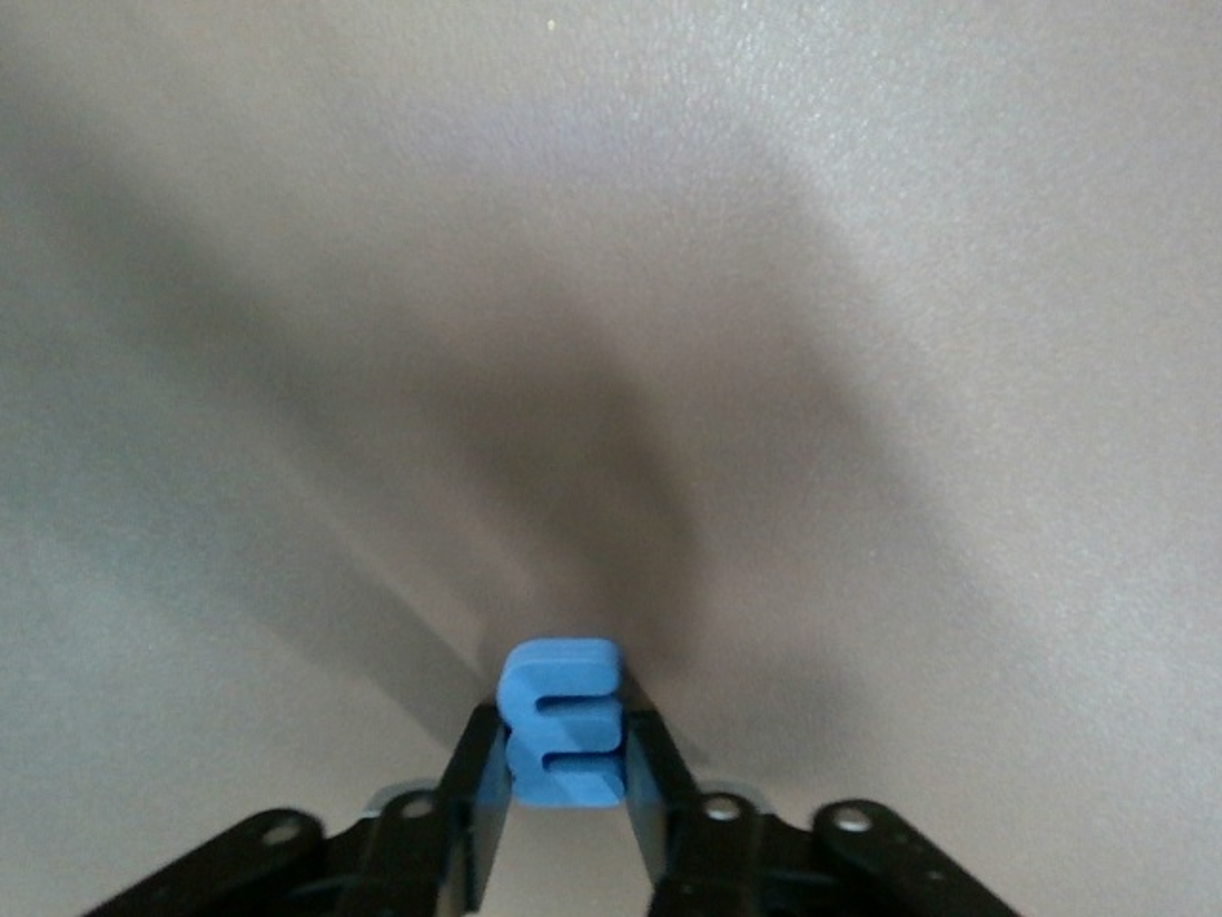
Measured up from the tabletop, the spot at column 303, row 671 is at 0.000 m.
